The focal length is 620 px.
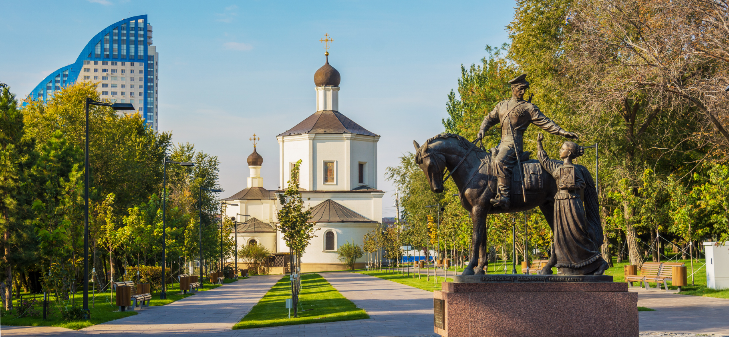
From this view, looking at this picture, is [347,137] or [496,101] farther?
[347,137]

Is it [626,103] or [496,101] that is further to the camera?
[496,101]

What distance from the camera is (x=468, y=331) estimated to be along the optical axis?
9062 millimetres

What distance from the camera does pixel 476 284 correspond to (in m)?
9.17

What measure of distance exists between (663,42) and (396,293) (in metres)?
14.6

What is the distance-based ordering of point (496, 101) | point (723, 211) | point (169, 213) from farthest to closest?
point (496, 101) → point (169, 213) → point (723, 211)

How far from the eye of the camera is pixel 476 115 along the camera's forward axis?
45500 millimetres

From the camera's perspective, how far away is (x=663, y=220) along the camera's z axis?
3064 cm

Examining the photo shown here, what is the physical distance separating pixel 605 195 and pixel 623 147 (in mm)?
2598

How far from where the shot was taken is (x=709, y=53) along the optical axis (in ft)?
69.0

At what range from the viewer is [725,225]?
72.6 ft

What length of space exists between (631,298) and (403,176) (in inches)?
2123

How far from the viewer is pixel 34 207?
2062 centimetres

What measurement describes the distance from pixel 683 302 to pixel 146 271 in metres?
23.8

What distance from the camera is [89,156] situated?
40031 millimetres

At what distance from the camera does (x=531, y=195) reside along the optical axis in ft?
32.6

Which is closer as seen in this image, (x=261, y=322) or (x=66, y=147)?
(x=261, y=322)

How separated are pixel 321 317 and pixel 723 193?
14171 mm

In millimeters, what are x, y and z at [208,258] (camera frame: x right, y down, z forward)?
(-11715, 6765, 46750)

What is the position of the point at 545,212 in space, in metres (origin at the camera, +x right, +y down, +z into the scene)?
(3.05, 0.74, 10.49)

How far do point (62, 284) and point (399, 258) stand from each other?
133ft

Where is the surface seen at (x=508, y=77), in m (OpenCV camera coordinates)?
(10.09, -6.36, 43.75)

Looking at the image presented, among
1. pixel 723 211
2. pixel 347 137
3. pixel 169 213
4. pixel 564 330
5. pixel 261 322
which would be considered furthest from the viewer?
pixel 347 137
